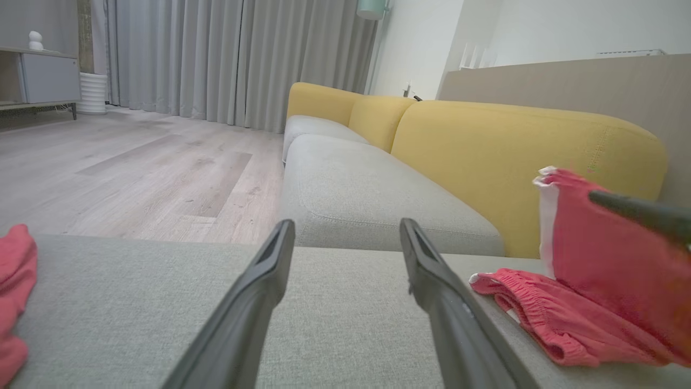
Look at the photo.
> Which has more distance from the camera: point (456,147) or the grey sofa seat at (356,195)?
Point (456,147)
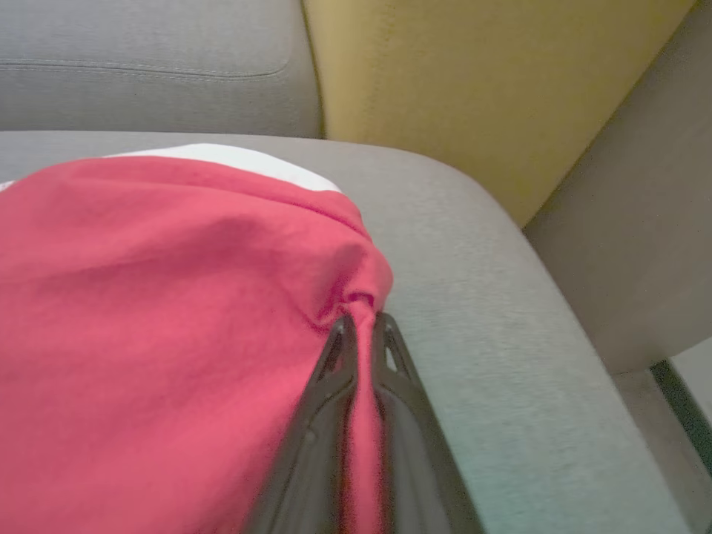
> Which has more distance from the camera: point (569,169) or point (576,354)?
Point (569,169)
